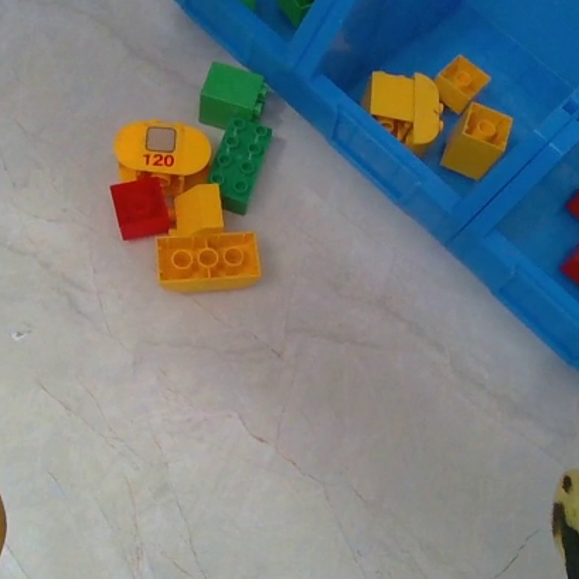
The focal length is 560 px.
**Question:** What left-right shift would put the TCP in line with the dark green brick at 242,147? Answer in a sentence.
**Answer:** Measured sideways from the fingers, the position of the dark green brick at 242,147 is 2.2 centimeters to the left.

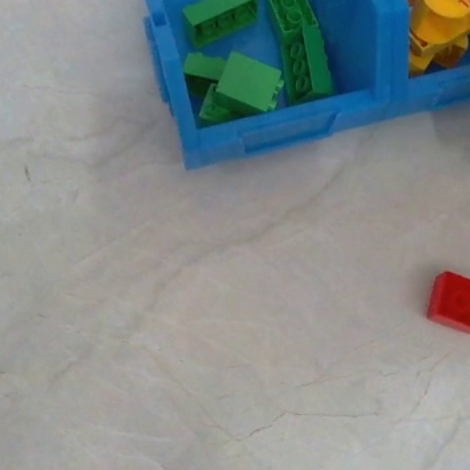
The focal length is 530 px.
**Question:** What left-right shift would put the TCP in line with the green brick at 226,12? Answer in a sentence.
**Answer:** Measured sideways from the fingers, the position of the green brick at 226,12 is 2.0 centimeters to the left.

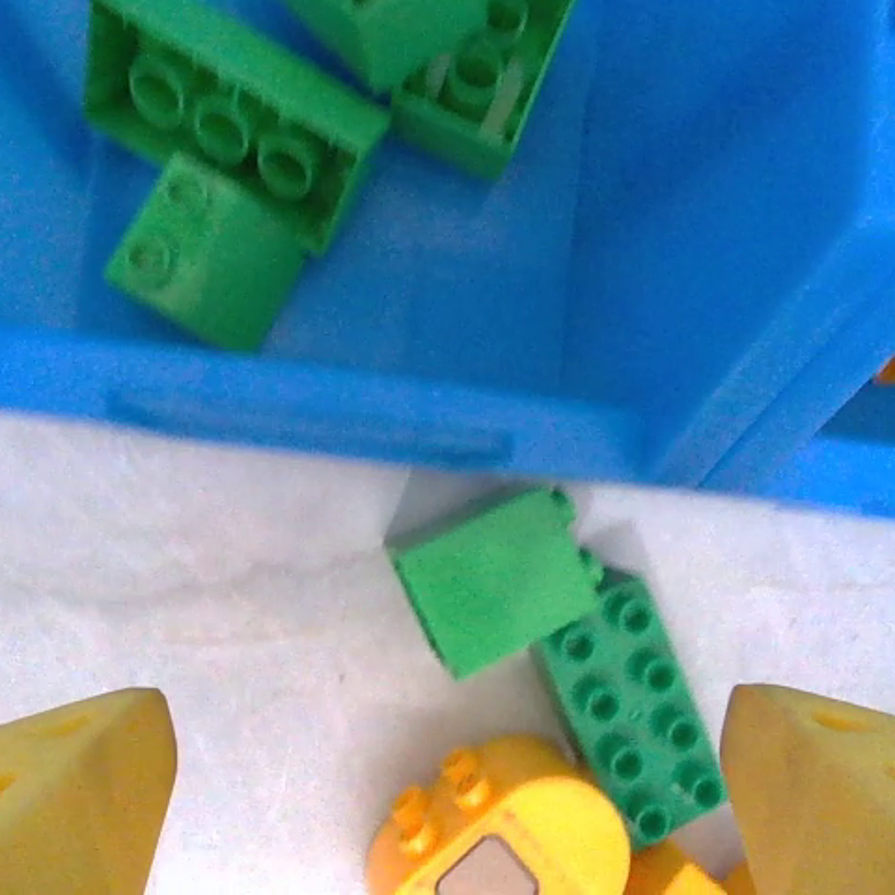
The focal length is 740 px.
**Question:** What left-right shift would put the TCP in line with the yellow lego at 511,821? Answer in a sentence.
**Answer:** Measured sideways from the fingers, the position of the yellow lego at 511,821 is 1.5 centimeters to the right.

